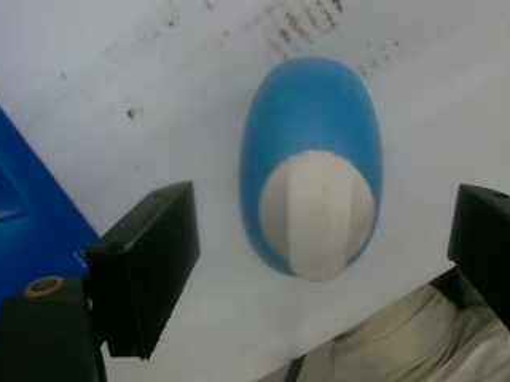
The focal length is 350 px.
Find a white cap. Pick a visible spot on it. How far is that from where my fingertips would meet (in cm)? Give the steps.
Where the fingertips would meet: pixel (319, 214), depth ≈ 11.4 cm
White cap: pixel (317, 214), depth ≈ 9.1 cm
Ahead = object depth - fingertip depth = 9.1 - 11.4 = -2.3 cm
Right of the fingertips ≈ -0.2 cm
Down from the fingertips ≈ -0.2 cm
Distance = √(ahead² + right² + down²) = √((-2.3)² + (-0.2)² + (-0.2)²) = 2.3 cm
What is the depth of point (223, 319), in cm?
31.0
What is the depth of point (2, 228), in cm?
21.8
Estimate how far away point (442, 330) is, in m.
0.441
